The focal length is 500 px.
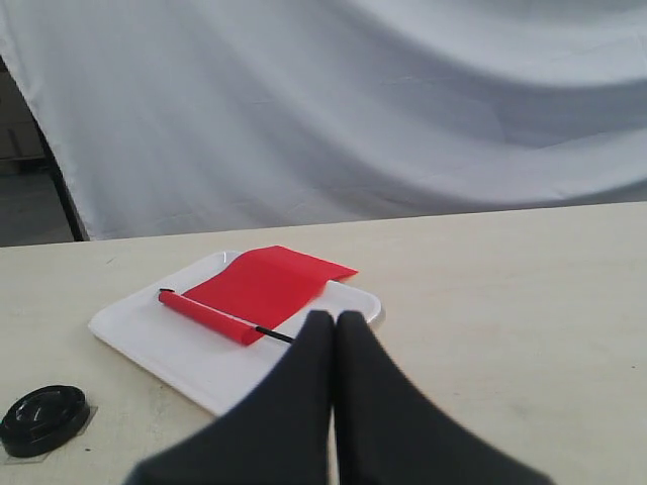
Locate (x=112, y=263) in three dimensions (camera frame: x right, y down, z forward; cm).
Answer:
(-28.4, 5.6, 68.0)

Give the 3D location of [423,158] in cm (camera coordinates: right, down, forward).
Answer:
(25.5, -16.3, 126.3)

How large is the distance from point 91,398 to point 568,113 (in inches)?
46.81

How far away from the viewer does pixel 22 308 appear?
1.953 ft

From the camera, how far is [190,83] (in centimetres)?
122.6

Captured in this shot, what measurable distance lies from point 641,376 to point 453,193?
0.937 meters

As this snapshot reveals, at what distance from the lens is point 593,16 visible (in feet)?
3.720

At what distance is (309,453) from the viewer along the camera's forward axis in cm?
6.2

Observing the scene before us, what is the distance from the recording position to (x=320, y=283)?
1.803ft

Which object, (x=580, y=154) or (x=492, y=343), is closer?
(x=492, y=343)

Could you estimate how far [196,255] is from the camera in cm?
67.2

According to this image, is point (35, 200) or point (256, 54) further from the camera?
point (35, 200)

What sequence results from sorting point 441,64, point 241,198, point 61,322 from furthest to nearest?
1. point 241,198
2. point 441,64
3. point 61,322

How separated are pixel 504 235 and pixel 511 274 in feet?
0.306

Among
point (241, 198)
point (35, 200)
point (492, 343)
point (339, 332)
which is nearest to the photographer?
point (339, 332)

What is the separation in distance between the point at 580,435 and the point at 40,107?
4.474 feet

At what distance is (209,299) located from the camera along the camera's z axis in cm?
55.6

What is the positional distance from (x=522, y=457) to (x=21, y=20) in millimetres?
1372

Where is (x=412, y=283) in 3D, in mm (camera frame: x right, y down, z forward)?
(99, 67, 545)

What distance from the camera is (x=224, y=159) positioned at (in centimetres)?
129.0

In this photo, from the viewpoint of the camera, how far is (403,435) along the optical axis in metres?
0.067

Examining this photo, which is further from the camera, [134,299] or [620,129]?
[620,129]

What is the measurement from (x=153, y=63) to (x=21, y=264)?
677mm
